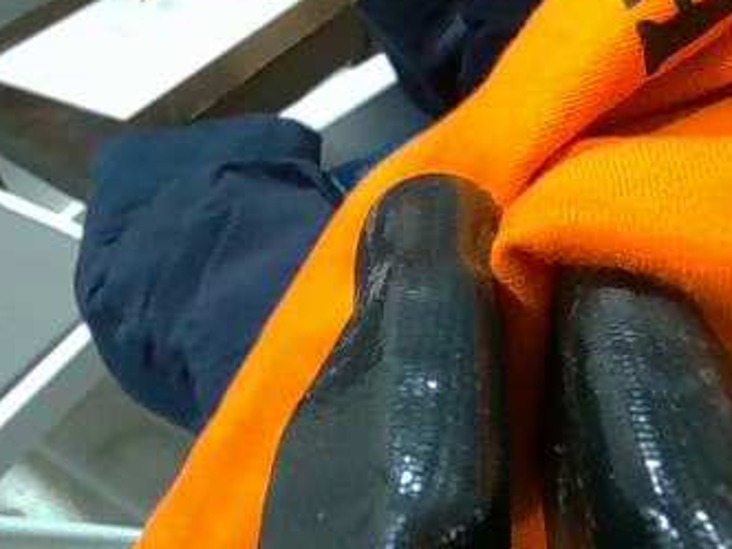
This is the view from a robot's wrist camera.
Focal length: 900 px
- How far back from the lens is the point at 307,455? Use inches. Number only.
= 2.6
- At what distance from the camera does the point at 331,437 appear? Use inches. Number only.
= 2.6
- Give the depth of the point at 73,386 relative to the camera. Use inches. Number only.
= 27.1
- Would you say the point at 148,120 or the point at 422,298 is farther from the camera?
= point at 148,120
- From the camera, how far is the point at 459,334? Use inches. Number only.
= 2.7
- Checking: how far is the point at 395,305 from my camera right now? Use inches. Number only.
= 2.8
